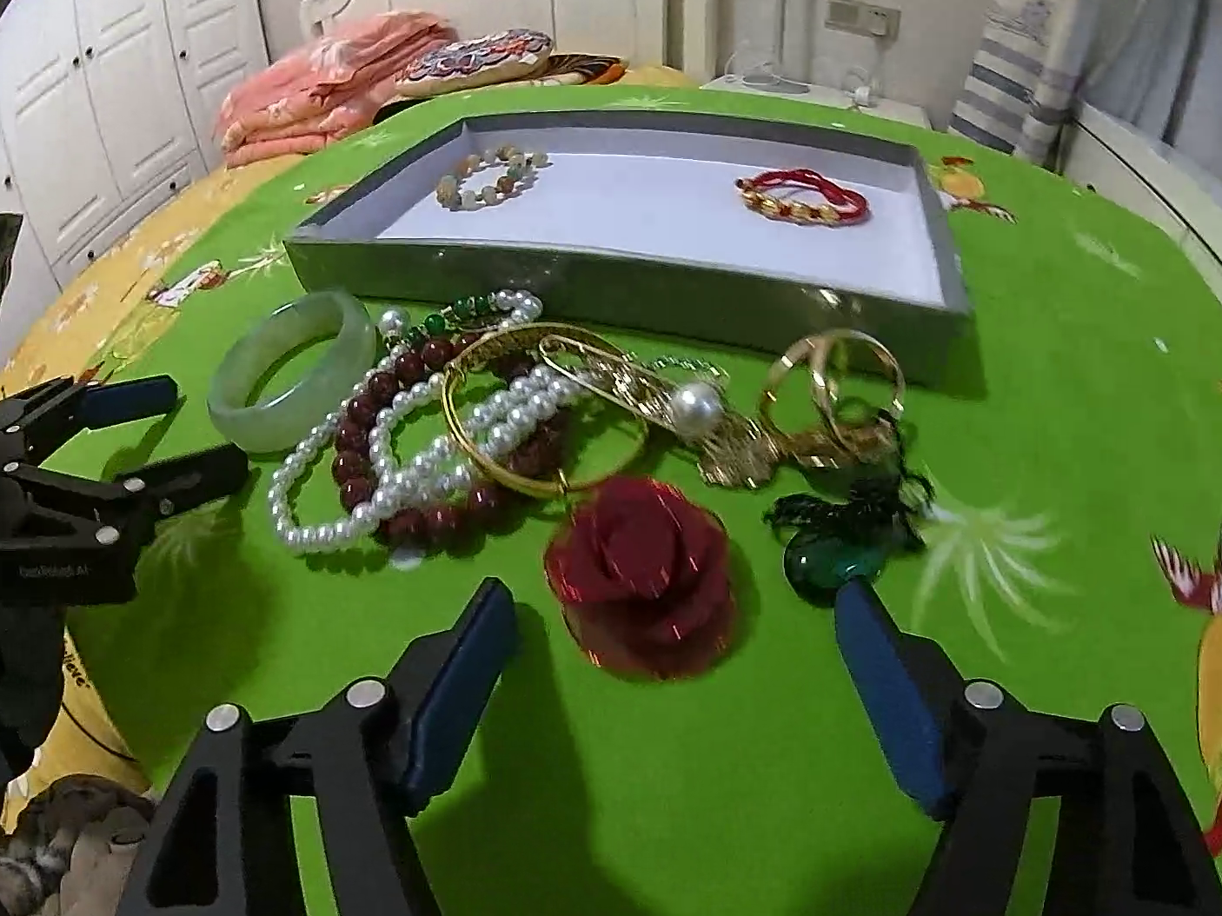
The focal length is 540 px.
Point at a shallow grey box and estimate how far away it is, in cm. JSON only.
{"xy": [618, 178], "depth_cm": 26.8}
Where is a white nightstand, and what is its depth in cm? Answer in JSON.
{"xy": [821, 96], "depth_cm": 97.4}
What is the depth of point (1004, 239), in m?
0.244
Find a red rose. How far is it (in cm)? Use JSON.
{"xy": [637, 562], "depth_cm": 11.0}
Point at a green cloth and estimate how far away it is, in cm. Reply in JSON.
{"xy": [705, 841], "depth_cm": 8.9}
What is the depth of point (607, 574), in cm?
11.1
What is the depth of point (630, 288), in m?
0.169
